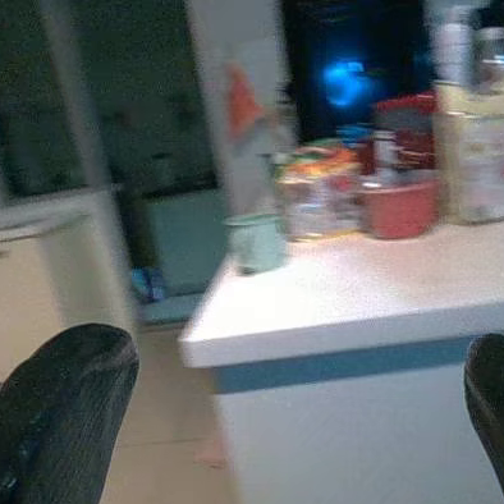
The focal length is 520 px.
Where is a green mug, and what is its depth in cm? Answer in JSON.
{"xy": [256, 236], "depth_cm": 72.5}
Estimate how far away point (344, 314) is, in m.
0.53
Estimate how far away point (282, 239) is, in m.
0.74
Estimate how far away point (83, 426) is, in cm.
7.6
